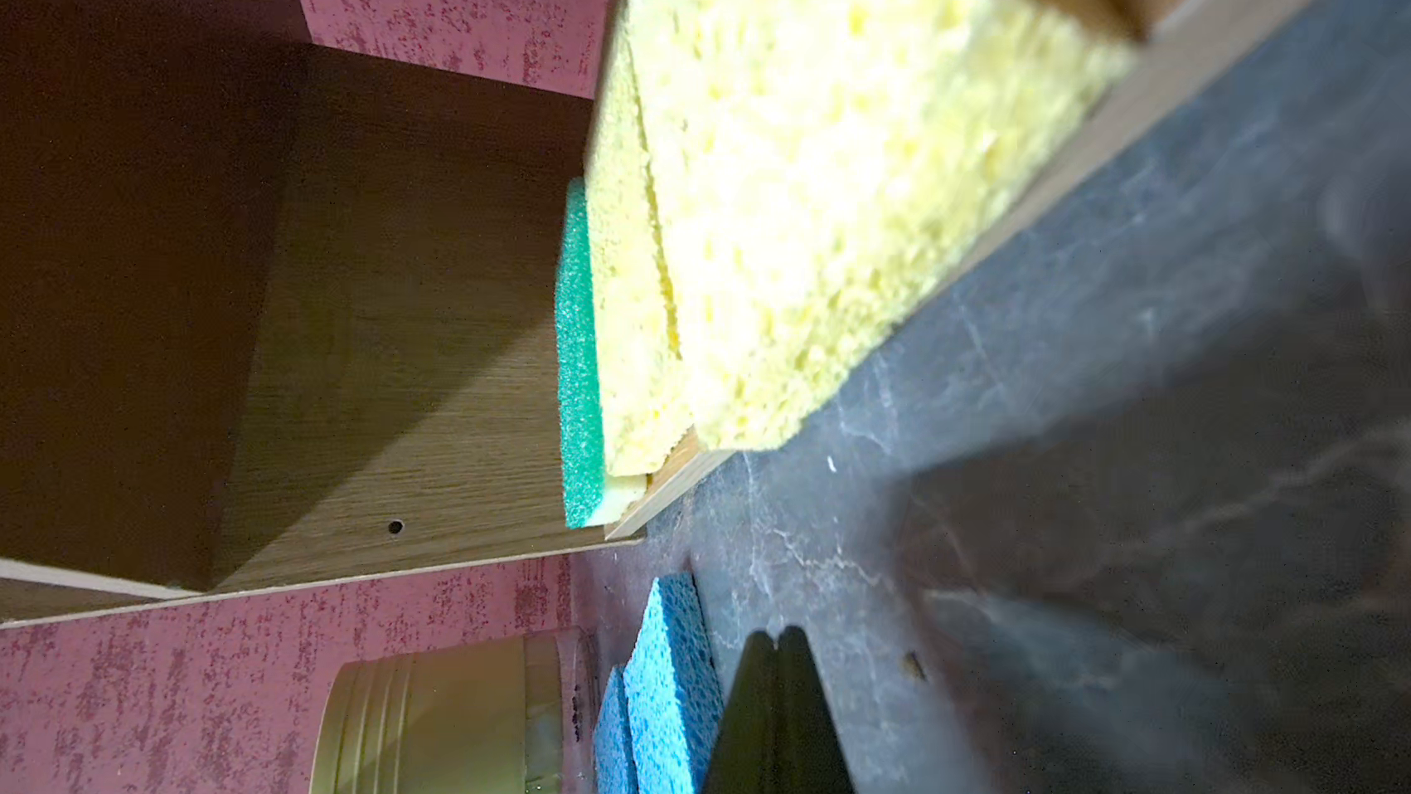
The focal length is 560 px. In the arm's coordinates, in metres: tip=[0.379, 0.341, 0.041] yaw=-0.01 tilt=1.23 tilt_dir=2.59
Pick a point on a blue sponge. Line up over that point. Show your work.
Blue sponge: pixel (670, 677)
Where the gripper would land: (890, 632)
Gap right in the image ≈ -0.098 m
Gap up in the image ≈ -0.050 m
Image right, in the arm's axes = (cos(yaw), sin(yaw)) = (cos(-0.01), sin(-0.01)) = (1.000, -0.010)
Image up, in the arm's axes = (-sin(yaw), cos(yaw)) = (0.010, 1.000)
Move = gap right · image right + gap up · image up = -0.098 · (1.000, -0.010) + (-0.050) · (0.010, 1.000) = (-0.099, -0.049) m
New position = tip + move = (0.379, 0.341) + (-0.099, -0.049) = (0.280, 0.292) m
Length of the move = √((-0.099)² + (-0.049)²) = 0.110 m
Lined up to begin with (within 0.02 m)? 0.110 ≥ 0.02, so no
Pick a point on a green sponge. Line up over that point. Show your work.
Green sponge: pixel (598, 497)
Where the gripper would land: (890, 632)
Gap right in the image ≈ -0.107 m
Gap up in the image ≈ 0.006 m
Image right, in the arm's axes = (cos(yaw), sin(yaw)) = (cos(-0.01), sin(-0.01)) = (1.000, -0.010)
Image up, in the arm's axes = (-sin(yaw), cos(yaw)) = (0.010, 1.000)
Move = gap right · image right + gap up · image up = -0.107 · (1.000, -0.010) + 0.006 · (0.010, 1.000) = (-0.107, 0.007) m
New position = tip + move = (0.379, 0.341) + (-0.107, 0.007) = (0.272, 0.348) m
Length of the move = √((-0.107)² + 0.007²) = 0.107 m
Lined up to begin with (within 0.02 m)? 0.107 ≥ 0.02, so no
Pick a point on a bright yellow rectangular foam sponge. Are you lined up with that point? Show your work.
Bright yellow rectangular foam sponge: pixel (874, 51)
Where the gripper would land: (890, 632)
Gap right in the image ≈ 0.046 m (as if seen from straight overhead; perspective puts the point's pixel left of the landing spot)
Gap up in the image ≈ 0.074 m
Image right, in the arm's axes = (cos(yaw), sin(yaw)) = (cos(-0.01), sin(-0.01)) = (1.000, -0.010)
Image up, in the arm's axes = (-sin(yaw), cos(yaw)) = (0.010, 1.000)
Move = gap right · image right + gap up · image up = 0.046 · (1.000, -0.010) + 0.074 · (0.010, 1.000) = (0.047, 0.074) m
New position = tip + move = (0.379, 0.341) + (0.047, 0.074) = (0.426, 0.415) m
Length of the move = √(0.047² + 0.074²) = 0.088 m
Lined up (within 0.02 m)? 0.088 ≥ 0.02, so no
